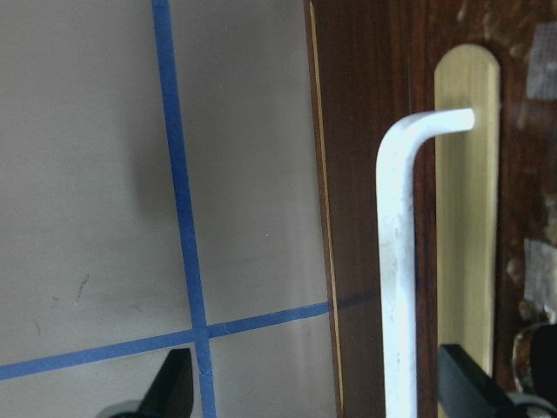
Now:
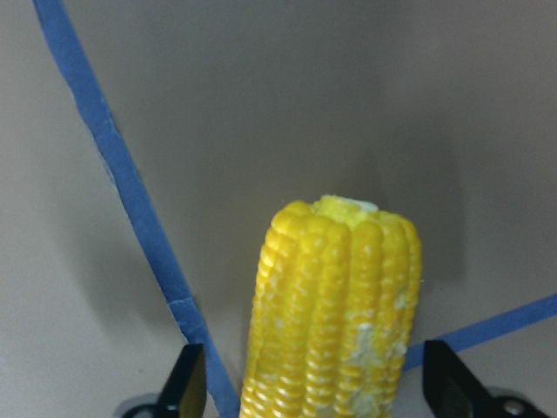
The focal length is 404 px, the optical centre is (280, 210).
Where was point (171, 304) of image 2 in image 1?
out of view
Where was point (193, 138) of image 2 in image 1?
out of view
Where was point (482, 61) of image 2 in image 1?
[3, 211]
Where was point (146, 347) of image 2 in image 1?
out of view
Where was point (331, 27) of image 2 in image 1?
out of view
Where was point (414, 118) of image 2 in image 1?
out of view
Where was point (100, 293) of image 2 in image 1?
out of view
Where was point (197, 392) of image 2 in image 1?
on the gripper
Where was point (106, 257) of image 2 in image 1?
out of view
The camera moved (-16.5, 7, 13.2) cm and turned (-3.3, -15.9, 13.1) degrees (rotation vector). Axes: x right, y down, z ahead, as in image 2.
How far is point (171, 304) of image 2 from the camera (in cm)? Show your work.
Match in image 1: out of view, so can't triangulate
Depth by eye ≈ 15.7 cm
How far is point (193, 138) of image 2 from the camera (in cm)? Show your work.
Match in image 1: out of view, so can't triangulate
Depth by eye ≈ 14.5 cm
